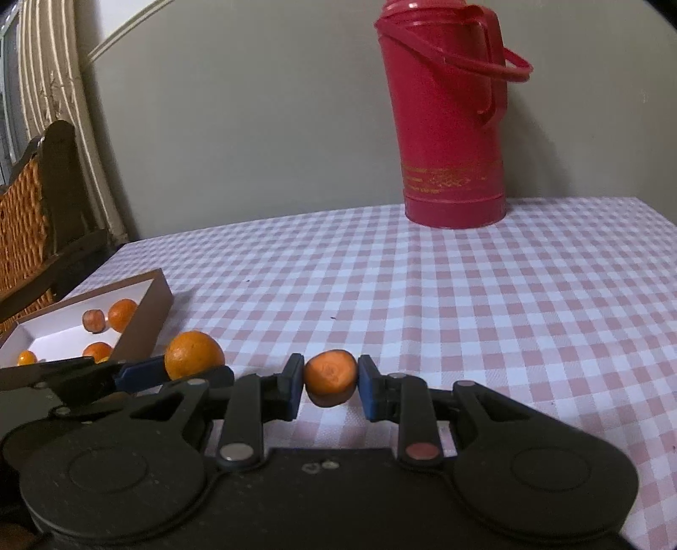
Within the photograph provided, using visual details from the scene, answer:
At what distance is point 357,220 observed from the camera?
0.466 m

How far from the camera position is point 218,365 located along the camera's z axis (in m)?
0.180

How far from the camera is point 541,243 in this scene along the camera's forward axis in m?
0.305

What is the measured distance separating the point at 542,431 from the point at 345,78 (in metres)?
0.532

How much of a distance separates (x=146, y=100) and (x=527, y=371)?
0.794 meters

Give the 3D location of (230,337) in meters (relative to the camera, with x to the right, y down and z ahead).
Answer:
(-0.092, 0.046, 0.276)

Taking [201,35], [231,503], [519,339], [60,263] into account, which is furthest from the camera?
[60,263]

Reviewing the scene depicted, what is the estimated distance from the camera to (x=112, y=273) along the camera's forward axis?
1.701ft

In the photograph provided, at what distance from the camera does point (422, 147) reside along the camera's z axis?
0.352 metres

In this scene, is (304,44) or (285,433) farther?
(304,44)

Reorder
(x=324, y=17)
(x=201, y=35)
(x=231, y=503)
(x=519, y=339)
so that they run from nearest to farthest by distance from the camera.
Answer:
(x=231, y=503) → (x=519, y=339) → (x=324, y=17) → (x=201, y=35)

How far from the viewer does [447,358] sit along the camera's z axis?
8.02 inches

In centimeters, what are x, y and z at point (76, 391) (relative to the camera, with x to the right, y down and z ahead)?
(-14.0, 5.7, 12.4)

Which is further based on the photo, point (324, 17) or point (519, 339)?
point (324, 17)

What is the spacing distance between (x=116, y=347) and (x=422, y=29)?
0.444 m

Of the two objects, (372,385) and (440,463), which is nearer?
(440,463)

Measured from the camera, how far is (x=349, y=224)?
1.508 ft

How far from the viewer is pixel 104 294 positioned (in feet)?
1.104

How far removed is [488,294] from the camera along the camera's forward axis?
0.829ft

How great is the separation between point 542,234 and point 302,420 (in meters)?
0.346

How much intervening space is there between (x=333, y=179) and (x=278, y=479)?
53.5cm

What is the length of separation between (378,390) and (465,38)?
38.2 centimetres

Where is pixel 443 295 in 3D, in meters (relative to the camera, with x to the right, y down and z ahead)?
(0.099, 0.007, 0.267)
